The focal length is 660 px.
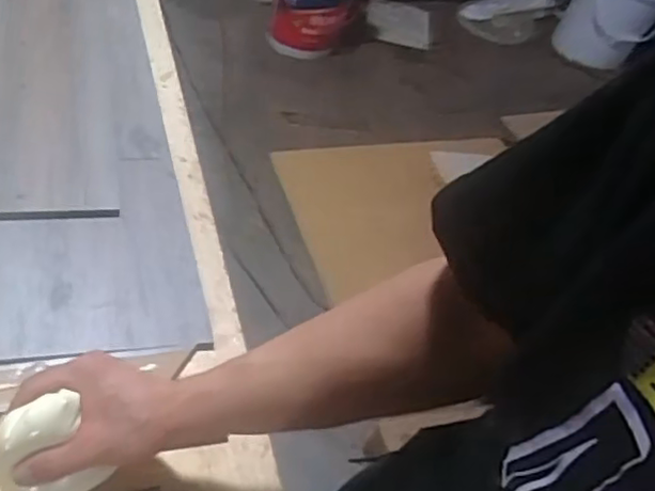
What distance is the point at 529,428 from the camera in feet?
1.068

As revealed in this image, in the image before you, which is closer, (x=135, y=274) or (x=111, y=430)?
(x=111, y=430)

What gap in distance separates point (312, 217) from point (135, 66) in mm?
1185

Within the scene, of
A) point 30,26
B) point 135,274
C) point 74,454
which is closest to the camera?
point 74,454

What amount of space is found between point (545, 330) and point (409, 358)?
14.9 centimetres

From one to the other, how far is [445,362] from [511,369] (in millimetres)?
121

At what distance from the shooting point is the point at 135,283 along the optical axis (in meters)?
0.664

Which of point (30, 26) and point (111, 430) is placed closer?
point (111, 430)

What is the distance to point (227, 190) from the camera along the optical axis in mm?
1997

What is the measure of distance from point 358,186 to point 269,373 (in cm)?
166.2

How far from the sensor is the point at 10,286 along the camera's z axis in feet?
1.999

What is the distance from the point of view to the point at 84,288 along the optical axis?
636mm

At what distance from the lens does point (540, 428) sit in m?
0.320

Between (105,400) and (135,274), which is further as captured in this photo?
(135,274)

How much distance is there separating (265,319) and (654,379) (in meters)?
1.592

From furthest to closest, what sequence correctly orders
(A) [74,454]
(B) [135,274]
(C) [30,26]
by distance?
(C) [30,26] → (B) [135,274] → (A) [74,454]

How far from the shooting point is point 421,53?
2.862 meters

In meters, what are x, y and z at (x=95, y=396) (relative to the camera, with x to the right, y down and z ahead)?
(-0.167, 0.109, 0.458)

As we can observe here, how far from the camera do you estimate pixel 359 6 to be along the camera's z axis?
2.815 m

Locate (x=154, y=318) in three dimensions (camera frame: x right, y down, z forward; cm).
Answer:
(-17.3, 7.3, 64.0)

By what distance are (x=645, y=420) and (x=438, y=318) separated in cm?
18.1

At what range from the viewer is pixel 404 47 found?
2847mm

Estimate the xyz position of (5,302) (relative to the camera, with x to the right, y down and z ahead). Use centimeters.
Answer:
(-31.3, 5.8, 59.6)
